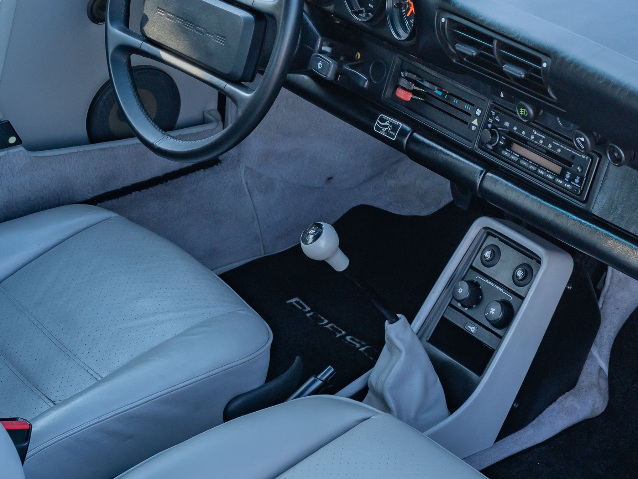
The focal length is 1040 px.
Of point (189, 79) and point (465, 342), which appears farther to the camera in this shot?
point (189, 79)

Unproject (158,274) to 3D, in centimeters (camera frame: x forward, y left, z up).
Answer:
(218, 33, -7)

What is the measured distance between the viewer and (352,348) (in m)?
2.74

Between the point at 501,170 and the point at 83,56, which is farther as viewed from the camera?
the point at 83,56

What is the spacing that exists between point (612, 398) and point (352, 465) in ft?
3.25

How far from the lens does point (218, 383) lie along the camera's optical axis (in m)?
2.02

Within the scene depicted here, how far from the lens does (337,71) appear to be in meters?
2.48

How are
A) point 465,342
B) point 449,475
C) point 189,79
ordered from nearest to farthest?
point 449,475, point 465,342, point 189,79

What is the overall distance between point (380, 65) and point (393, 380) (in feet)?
2.33

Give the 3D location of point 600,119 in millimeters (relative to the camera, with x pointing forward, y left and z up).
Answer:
(1763, -478, 203)

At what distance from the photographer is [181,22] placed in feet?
7.93

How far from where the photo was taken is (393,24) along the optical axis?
2173mm

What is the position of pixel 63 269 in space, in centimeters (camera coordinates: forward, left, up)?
(220, 53, -6)

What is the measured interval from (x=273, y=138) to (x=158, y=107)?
37 centimetres

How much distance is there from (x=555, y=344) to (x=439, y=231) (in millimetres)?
722

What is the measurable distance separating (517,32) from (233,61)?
0.69 meters

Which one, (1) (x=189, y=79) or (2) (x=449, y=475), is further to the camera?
(1) (x=189, y=79)

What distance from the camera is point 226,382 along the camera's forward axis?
2.04 meters

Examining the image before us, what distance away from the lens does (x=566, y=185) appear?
2.04 m

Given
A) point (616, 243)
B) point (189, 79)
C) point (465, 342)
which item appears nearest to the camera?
point (616, 243)

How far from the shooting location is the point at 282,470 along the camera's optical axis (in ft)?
5.41

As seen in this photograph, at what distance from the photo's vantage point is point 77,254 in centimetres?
224

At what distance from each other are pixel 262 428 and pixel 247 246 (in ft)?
4.54
